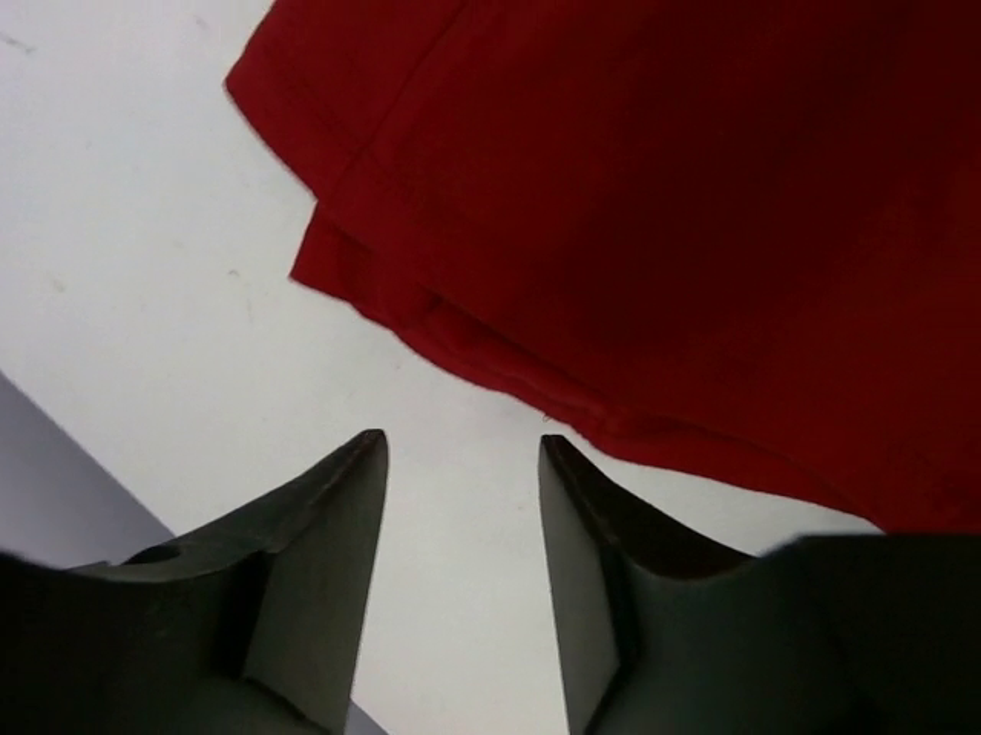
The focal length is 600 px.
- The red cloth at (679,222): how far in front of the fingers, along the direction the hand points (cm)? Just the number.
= 5.1
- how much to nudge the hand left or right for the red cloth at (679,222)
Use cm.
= right by 5.7
